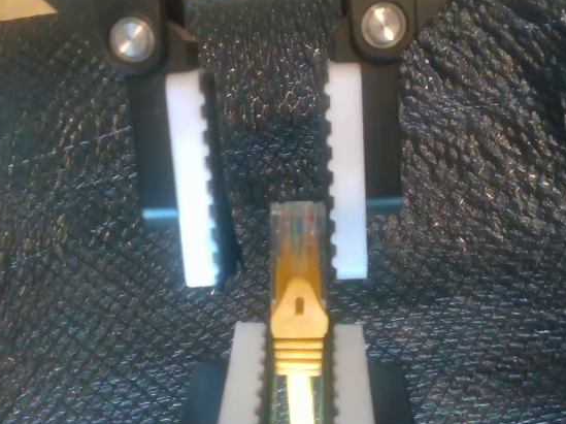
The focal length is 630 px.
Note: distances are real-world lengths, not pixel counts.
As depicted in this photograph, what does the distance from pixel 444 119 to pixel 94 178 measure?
0.823 ft

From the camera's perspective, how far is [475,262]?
415 mm

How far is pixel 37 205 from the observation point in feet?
1.482

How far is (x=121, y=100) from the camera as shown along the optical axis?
46.1 cm

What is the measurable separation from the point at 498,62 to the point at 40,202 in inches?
13.34

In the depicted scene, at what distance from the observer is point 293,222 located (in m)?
0.130

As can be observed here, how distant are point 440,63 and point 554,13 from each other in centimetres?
9.0

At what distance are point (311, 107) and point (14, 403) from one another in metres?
0.282

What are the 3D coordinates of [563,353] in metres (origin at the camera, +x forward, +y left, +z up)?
(0.397, -0.178, -0.090)

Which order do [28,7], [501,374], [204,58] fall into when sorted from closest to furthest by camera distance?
1. [501,374]
2. [204,58]
3. [28,7]

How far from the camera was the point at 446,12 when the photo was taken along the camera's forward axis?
0.455 metres

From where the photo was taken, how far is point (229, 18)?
47.0 centimetres

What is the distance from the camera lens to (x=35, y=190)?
1.489 feet

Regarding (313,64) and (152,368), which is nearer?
(152,368)

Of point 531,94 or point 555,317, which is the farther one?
point 531,94

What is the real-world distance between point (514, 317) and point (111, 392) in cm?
26.7

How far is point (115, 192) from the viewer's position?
0.448 meters

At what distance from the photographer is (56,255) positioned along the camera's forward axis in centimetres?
44.4

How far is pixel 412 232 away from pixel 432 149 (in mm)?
61

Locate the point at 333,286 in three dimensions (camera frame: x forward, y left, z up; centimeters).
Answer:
(42.0, -3.4, -5.0)

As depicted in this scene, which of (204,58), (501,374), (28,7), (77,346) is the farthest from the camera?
(28,7)

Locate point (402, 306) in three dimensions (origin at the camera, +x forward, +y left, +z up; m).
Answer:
(0.413, -0.079, -0.063)

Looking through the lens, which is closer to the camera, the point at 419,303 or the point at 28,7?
the point at 419,303
